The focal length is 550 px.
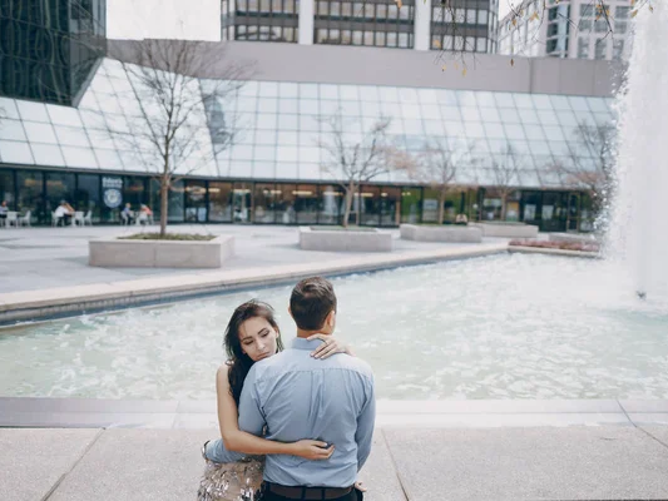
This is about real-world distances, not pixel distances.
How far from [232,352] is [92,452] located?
6.68ft

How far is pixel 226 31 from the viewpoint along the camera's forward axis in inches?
2854

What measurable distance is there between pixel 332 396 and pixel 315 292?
0.40 m

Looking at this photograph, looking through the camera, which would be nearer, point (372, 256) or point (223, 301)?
point (223, 301)

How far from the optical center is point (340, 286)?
40.8 ft

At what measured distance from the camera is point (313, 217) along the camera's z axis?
33855 mm

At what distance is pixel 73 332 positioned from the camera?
25.6 ft

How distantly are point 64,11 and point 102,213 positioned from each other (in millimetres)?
10215

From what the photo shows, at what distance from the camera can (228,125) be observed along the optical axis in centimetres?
3264

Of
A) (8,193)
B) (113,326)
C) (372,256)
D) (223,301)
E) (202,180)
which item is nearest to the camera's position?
(113,326)

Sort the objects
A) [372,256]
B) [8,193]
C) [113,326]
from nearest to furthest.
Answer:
[113,326], [372,256], [8,193]

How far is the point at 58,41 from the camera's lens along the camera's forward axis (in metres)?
27.3

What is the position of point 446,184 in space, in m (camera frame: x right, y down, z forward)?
(5.49, -3.21, 26.94)

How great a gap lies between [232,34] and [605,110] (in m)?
49.5

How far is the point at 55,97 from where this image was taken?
27.6 metres

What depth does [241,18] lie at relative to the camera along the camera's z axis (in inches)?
2797

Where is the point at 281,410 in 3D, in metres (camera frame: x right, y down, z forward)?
(-0.20, 0.61, 2.11)

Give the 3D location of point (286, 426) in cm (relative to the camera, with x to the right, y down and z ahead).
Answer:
(-18, 68, 211)

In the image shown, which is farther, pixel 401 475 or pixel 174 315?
pixel 174 315

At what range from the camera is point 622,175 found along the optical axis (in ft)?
45.6

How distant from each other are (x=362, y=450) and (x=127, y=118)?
98.9 ft

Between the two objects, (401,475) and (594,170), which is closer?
(401,475)

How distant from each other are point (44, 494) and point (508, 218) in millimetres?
35106
